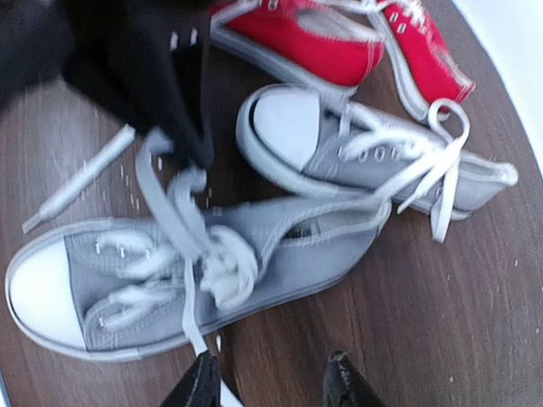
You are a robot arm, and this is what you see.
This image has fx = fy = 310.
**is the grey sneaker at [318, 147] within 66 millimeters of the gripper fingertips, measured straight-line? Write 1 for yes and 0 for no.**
0

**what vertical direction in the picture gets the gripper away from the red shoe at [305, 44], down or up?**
down

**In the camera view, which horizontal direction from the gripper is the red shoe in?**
right

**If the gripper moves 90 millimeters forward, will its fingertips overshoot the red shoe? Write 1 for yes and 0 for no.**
0

